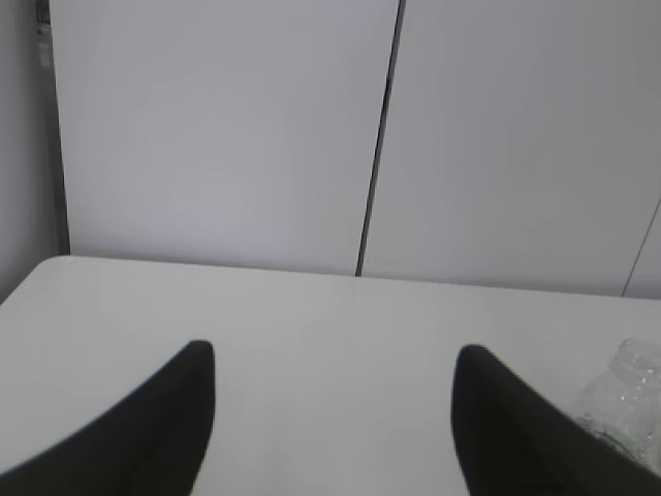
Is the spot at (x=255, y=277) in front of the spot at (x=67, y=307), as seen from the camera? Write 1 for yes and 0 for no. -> 0
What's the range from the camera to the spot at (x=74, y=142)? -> Measured from the camera, the spot at (x=74, y=142) is 61.1 cm away.
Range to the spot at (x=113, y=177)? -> Measured from the camera, the spot at (x=113, y=177) is 63.2 cm away.
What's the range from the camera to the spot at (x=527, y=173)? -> The distance between the lens and the spot at (x=527, y=173) is 65.2 cm.
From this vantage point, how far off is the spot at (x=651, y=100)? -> The distance between the camera and the spot at (x=651, y=100) comes out to 61.7 cm.
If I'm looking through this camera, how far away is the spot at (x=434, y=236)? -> In this image, the depth of the spot at (x=434, y=236) is roughly 68.7 cm.
